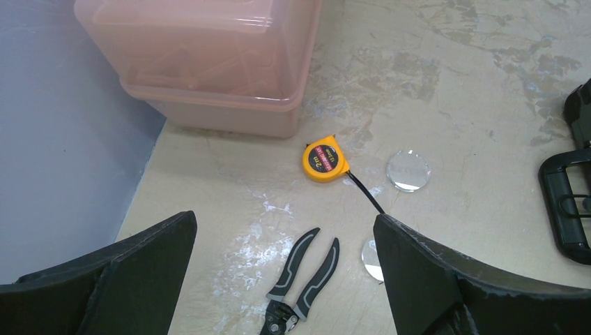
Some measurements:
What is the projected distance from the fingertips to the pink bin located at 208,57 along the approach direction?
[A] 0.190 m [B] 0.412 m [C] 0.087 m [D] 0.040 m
[A] 0.190 m
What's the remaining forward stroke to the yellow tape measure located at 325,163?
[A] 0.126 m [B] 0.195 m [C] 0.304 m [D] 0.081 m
[B] 0.195 m
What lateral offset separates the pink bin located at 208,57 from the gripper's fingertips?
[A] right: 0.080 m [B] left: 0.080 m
[B] left: 0.080 m
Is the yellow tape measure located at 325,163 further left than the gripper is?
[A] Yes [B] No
[B] No
